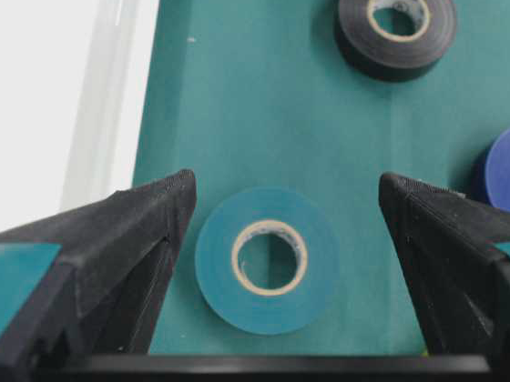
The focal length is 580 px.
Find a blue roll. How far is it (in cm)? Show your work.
Position in the image: (258, 211)
Edges: (266, 187), (266, 334)
Span in the image = 334 - 187 = 147 px
Real span ≈ 7.2 cm
Distance from the camera = focal length · real span / span in the image = 580 · 7.2 / 147 = 28.4 cm
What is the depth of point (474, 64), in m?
0.352
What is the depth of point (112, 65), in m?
0.322
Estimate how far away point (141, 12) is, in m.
0.293
